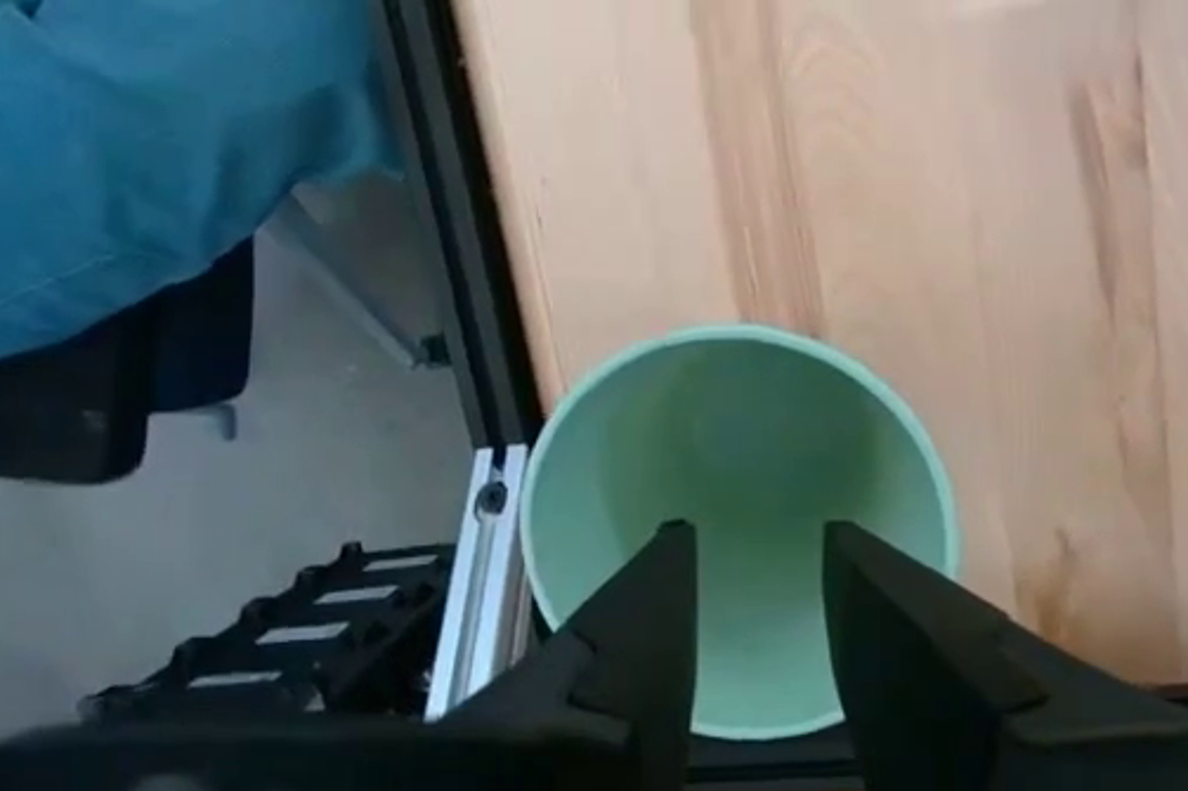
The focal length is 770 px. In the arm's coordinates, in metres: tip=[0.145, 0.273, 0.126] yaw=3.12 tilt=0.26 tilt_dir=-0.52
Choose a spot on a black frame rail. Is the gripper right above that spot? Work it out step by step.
Black frame rail: pixel (459, 355)
Going straight down, the gripper lands at: (837, 385)
Gap right in the picture: about -0.127 m
Gap up in the picture: about 0.006 m
Picture right, in the arm's axes = (cos(yaw), sin(yaw)) = (cos(3.12), sin(3.12)) = (-1.000, 0.022)
Picture up, in the arm's axes = (-sin(yaw), cos(yaw)) = (-0.022, -1.000)
Move = gap right * picture right + gap up * picture up = -0.127 * (-1.000, 0.022) + 0.006 * (-0.022, -1.000) = (0.127, -0.009) m
Goal = tip + move = (0.145, 0.273) + (0.127, -0.009) = (0.272, 0.264) m
Length of the move = sqrt(0.127^2 + (-0.009)^2) = 0.127 m
Lined up (within 0.02 m)? 0.127 >= 0.02, so no
